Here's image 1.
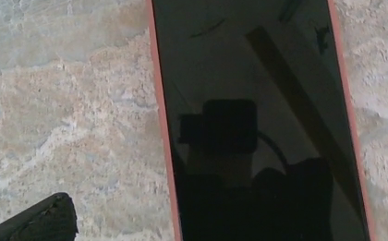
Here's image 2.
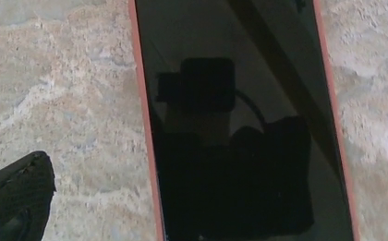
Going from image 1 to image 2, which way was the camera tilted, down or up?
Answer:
Down
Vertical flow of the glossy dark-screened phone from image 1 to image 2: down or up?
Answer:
Up
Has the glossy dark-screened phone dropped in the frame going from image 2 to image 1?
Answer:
Yes
